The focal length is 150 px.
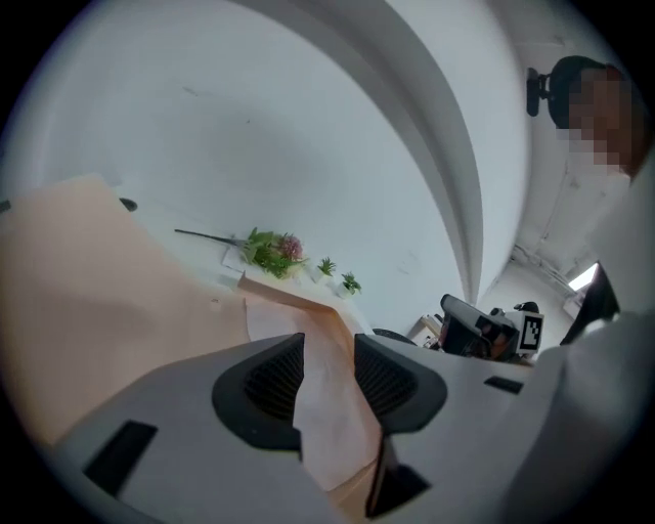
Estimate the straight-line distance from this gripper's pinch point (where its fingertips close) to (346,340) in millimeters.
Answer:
190

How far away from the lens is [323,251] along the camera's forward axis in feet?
1.74

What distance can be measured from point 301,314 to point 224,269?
0.18 meters

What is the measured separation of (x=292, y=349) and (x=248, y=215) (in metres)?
0.39

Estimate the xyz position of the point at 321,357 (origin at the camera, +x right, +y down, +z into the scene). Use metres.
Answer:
(-0.013, 0.167, 0.240)

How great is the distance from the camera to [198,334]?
149mm

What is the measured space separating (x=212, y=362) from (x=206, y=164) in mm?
422

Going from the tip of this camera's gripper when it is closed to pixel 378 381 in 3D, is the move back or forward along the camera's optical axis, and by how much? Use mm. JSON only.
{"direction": "back", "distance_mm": 31}

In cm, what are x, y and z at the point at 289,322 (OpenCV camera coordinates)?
(-7.6, 11.6, 27.3)

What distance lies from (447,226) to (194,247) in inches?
45.08

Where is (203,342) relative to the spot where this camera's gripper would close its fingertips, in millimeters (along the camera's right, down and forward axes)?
(-164, 47, 36)

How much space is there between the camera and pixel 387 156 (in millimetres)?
439

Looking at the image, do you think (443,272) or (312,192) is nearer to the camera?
(312,192)

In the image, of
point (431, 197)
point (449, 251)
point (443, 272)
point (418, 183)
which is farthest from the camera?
point (443, 272)

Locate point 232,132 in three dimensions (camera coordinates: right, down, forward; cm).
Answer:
(-22.4, -29.9, 26.1)

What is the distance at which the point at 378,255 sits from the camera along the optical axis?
661 mm

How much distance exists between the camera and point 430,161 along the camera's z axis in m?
0.51

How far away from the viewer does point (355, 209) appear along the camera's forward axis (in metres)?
0.50

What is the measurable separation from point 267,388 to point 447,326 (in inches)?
10.82

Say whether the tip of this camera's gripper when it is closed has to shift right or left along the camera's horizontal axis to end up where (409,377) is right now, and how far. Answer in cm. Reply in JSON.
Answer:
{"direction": "right", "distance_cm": 2.9}

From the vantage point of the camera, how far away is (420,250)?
781mm

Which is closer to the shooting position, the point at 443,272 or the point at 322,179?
the point at 322,179

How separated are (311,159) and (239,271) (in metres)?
0.34

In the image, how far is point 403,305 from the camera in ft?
3.54

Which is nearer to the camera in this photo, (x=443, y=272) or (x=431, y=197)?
(x=431, y=197)

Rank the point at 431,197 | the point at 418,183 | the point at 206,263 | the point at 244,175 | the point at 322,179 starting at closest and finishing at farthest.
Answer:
the point at 206,263
the point at 244,175
the point at 322,179
the point at 418,183
the point at 431,197

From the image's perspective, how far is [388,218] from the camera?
1.889ft
